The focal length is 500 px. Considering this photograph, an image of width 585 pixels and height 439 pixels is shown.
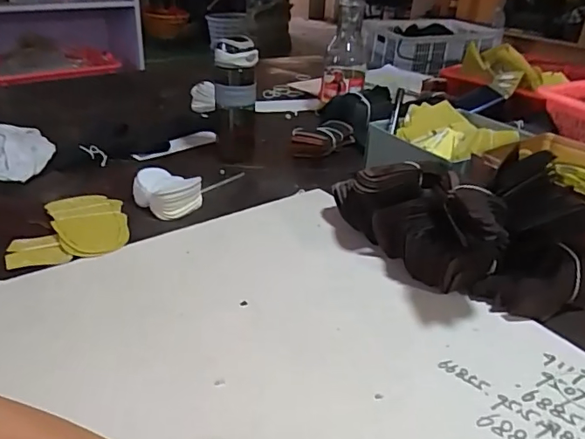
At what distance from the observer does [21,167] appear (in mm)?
902

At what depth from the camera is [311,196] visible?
845 mm

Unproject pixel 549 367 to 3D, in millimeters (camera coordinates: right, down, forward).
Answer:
(270, 156, 532)

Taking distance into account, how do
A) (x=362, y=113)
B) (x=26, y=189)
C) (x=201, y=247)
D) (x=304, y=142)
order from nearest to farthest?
(x=201, y=247) < (x=26, y=189) < (x=304, y=142) < (x=362, y=113)

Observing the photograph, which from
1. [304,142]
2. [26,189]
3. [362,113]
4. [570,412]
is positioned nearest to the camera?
[570,412]

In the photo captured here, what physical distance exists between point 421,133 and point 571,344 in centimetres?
45.1

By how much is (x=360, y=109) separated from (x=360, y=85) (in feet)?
0.294

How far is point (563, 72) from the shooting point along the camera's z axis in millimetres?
1340

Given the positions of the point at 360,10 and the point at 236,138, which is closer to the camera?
the point at 236,138

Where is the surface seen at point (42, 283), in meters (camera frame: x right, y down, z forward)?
(-0.321, 0.082, 0.623)

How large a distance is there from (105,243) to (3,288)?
0.446 ft

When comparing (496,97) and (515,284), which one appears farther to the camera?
(496,97)

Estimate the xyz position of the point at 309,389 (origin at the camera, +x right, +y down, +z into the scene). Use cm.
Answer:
(1.6, 16.7, 48.7)

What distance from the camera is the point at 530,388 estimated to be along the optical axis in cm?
50.1

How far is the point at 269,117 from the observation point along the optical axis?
129.0 cm

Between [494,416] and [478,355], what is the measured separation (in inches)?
3.10

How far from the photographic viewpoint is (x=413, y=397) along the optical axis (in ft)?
1.590

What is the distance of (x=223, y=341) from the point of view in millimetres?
546

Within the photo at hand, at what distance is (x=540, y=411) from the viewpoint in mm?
479

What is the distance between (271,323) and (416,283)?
0.205m

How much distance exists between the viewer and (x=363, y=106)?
116.4cm

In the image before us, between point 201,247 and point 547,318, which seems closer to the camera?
point 547,318

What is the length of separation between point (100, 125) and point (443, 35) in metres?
1.965
